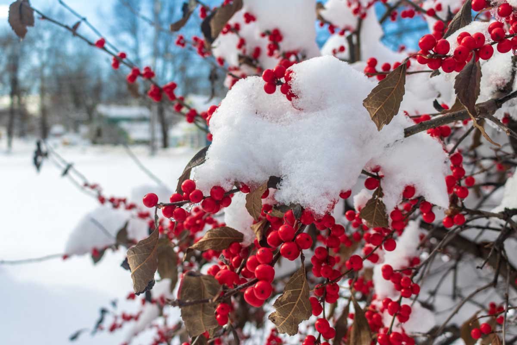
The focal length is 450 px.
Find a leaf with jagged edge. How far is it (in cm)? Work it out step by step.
Pixel: (470, 91)
Endpoints: (465, 65), (493, 144)
Size in the image = √((493 − 465)² + (144 − 65)²) = 84 px
Real size ≈ 4.1 cm
Distance from the camera = focal length × real size / size in the image = 450 × 4.1 / 84 = 22.0 cm
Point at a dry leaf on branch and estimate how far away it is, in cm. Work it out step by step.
Pixel: (292, 305)
Endpoints: (283, 332), (304, 266)
Size in the image = √((304 − 283)² + (332 − 266)²) = 69 px
Real size ≈ 3.7 cm
Distance from the camera = focal length × real size / size in the image = 450 × 3.7 / 69 = 24.1 cm
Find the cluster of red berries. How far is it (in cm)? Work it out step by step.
Pixel: (457, 54)
Endpoints: (417, 55), (493, 47)
Size in the image = √((493 − 417)² + (55 − 47)²) = 76 px
Real size ≈ 3.8 cm
Distance from the camera = focal length × real size / size in the image = 450 × 3.8 / 76 = 22.5 cm
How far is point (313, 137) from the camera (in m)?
0.249
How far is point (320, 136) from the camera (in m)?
0.248
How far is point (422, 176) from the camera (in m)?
0.275
